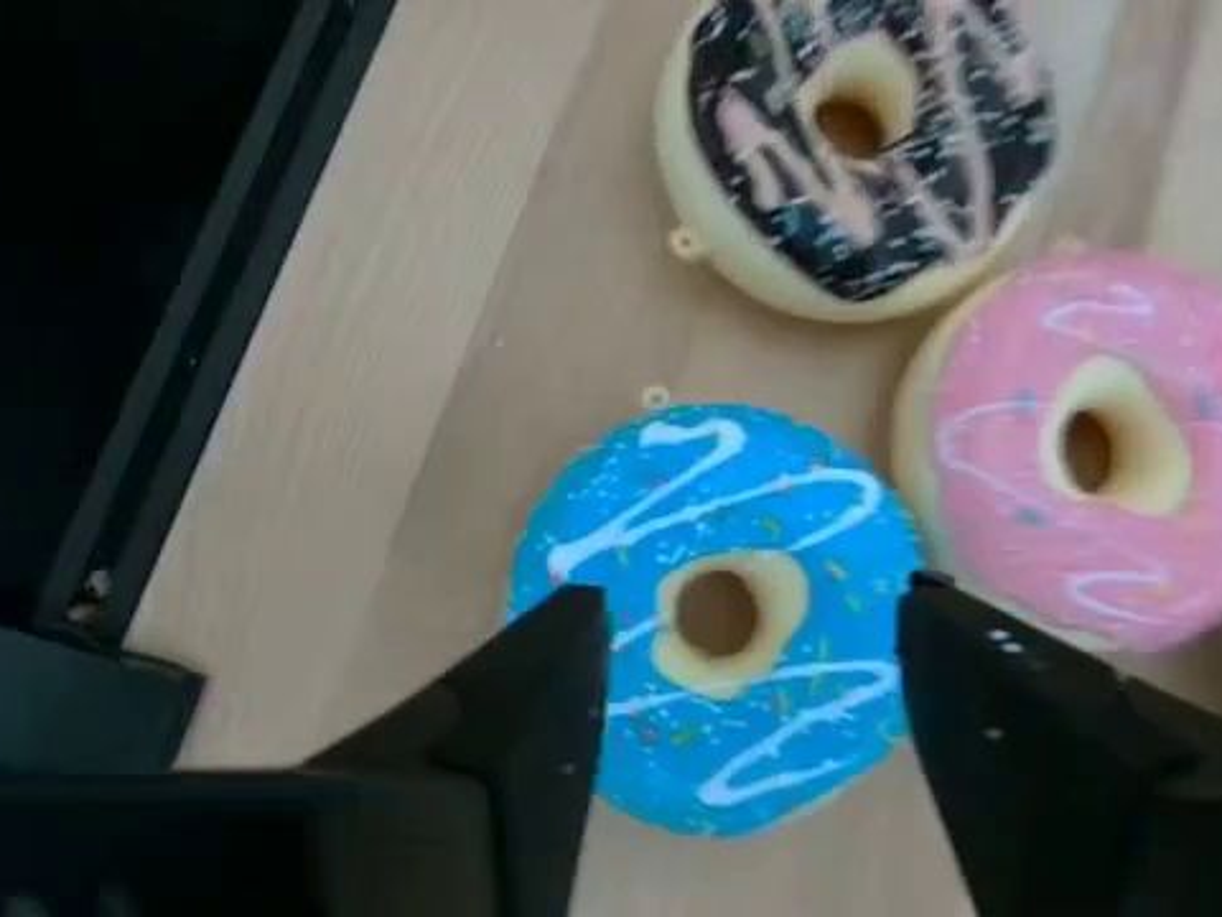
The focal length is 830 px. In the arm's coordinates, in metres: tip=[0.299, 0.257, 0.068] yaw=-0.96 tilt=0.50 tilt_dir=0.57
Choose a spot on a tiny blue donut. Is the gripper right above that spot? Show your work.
Tiny blue donut: at (716, 487)
Going straight down, the gripper lands at: (721, 594)
Offset right in the image: about -0.003 m
Offset up in the image: about 0.019 m
Image right, in the arm's axes = (cos(yaw), sin(yaw)) = (cos(-0.96), sin(-0.96)) = (0.574, -0.819)
Image up, in the arm's axes = (-sin(yaw), cos(yaw)) = (0.819, 0.574)
Move = offset right * image right + offset up * image up = -0.003 * (0.574, -0.819) + 0.019 * (0.819, 0.574) = (0.014, 0.013) m
New position = tip + move = (0.299, 0.257) + (0.014, 0.013) = (0.313, 0.270) m
Distance to move = sqrt(0.014^2 + 0.013^2) = 0.019 m
Lined up (within 0.02 m)? 0.019 < 0.02, so yes
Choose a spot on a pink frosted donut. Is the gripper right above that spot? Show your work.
Pink frosted donut: at (1103, 347)
Going straight down, the gripper lands at: (721, 594)
Offset right in the image: about 0.071 m
Offset up in the image: about 0.048 m
Image right, in the arm's axes = (cos(yaw), sin(yaw)) = (cos(-0.96), sin(-0.96)) = (0.574, -0.819)
Image up, in the arm's axes = (-sin(yaw), cos(yaw)) = (0.819, 0.574)
Move = offset right * image right + offset up * image up = 0.071 * (0.574, -0.819) + 0.048 * (0.819, 0.574) = (0.080, -0.031) m
New position = tip + move = (0.299, 0.257) + (0.080, -0.031) = (0.379, 0.226) m
Distance to move = sqrt(0.080^2 + (-0.031)^2) = 0.086 m
Lined up (within 0.02 m)? 0.086 >= 0.02, so no
